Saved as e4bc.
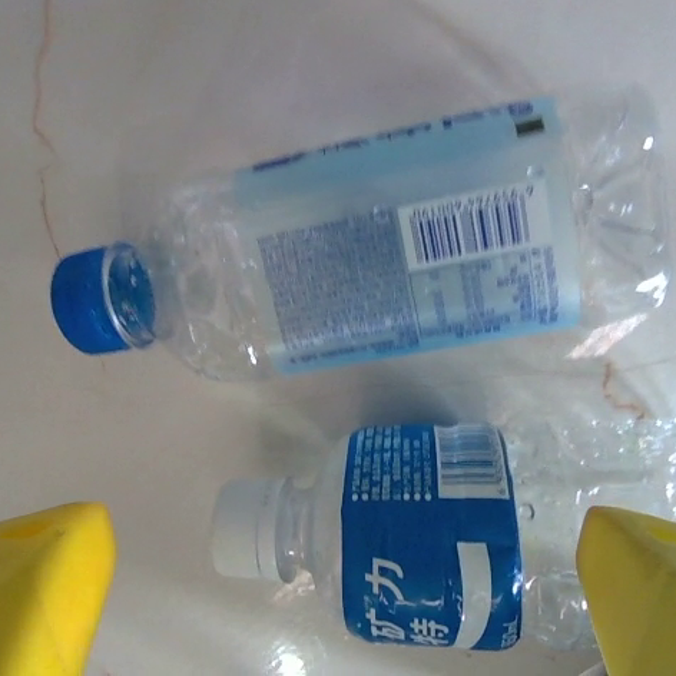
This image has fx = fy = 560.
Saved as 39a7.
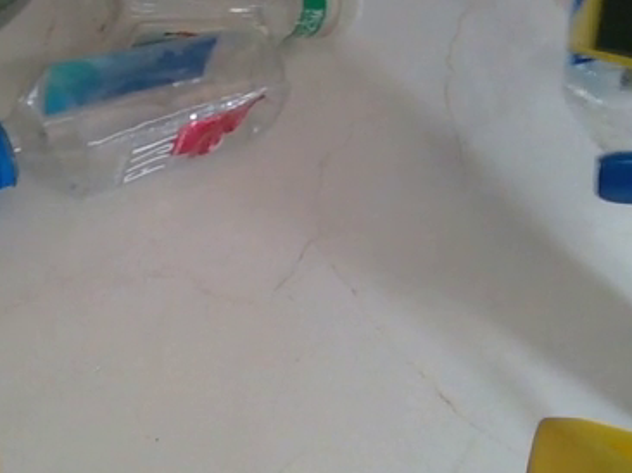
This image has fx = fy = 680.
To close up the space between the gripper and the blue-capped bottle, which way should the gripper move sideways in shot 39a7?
left
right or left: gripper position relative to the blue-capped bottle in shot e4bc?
left
